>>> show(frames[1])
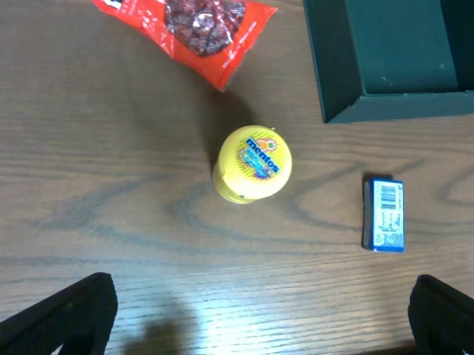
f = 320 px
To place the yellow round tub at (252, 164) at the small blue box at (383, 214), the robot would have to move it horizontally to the right in the image.
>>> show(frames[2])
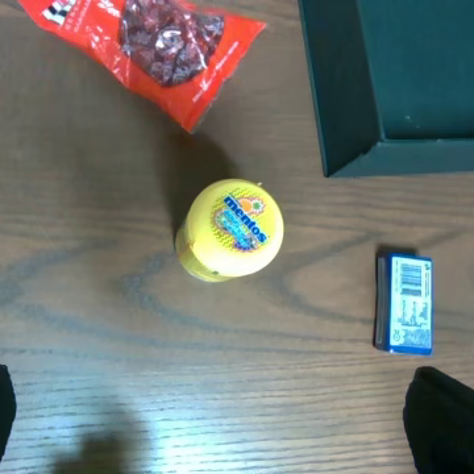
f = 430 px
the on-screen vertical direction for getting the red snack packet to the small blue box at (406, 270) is down
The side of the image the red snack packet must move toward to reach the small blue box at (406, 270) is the right.
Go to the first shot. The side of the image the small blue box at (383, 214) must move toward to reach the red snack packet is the left.
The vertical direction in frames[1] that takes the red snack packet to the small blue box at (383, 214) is down.
